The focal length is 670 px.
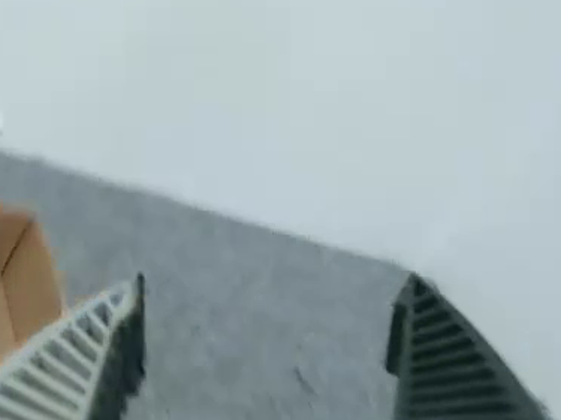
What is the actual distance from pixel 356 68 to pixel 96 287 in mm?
354

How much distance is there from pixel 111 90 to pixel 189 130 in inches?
3.56

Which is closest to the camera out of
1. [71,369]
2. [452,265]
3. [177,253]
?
[71,369]

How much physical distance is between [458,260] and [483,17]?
1.029ft

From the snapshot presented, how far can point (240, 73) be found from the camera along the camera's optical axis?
0.601 m

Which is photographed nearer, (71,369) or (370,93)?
(71,369)

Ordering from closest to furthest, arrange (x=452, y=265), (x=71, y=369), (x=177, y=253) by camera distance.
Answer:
(x=71, y=369)
(x=177, y=253)
(x=452, y=265)

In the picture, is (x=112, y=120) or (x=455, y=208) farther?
(x=455, y=208)

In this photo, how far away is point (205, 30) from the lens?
556 millimetres

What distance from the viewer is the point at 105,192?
0.537 meters

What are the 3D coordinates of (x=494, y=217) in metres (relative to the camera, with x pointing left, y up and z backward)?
(-0.258, -0.008, -0.850)

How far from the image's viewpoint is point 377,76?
682mm

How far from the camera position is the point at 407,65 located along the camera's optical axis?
2.262 ft

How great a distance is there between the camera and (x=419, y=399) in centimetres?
9.3

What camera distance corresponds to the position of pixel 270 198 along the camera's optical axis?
0.730 meters

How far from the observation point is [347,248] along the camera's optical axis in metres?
0.752

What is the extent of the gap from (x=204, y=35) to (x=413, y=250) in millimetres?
452

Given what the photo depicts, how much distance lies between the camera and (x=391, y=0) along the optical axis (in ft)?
2.046

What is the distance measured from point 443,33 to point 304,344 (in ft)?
1.130

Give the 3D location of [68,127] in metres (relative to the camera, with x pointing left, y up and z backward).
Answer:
(0.181, 0.070, -0.559)

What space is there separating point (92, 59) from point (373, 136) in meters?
0.331

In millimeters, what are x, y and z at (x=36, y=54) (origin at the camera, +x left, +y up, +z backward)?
(189, 121, -505)

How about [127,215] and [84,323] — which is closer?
[84,323]
